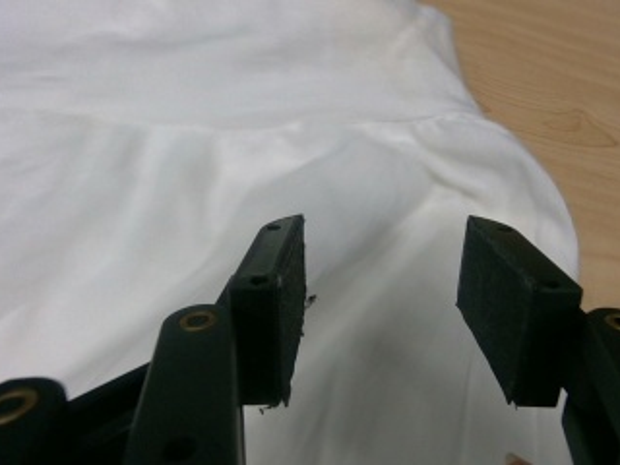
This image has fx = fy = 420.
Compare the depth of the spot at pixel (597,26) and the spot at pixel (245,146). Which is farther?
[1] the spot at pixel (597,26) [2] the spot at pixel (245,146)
[1] the spot at pixel (597,26)

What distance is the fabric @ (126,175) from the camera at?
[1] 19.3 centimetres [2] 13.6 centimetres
[1] 19.3 centimetres

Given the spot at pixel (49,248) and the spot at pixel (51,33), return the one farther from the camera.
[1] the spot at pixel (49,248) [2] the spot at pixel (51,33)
[2] the spot at pixel (51,33)

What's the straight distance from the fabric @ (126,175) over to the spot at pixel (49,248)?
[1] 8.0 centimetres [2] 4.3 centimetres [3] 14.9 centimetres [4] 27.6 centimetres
[2] 4.3 centimetres

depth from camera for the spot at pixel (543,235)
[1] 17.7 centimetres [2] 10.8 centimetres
[1] 17.7 centimetres

